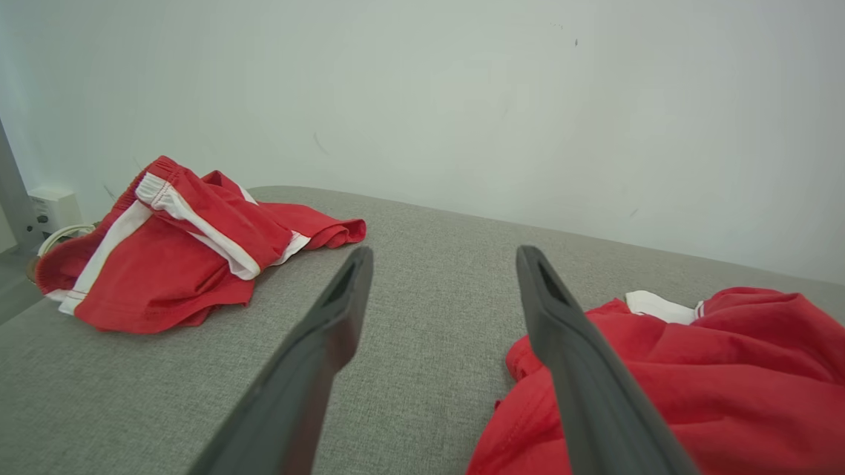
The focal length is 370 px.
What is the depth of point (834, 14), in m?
0.47
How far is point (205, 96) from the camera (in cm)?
59.4
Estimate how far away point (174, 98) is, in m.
0.60
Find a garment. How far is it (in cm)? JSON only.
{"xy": [181, 246], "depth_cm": 25.7}
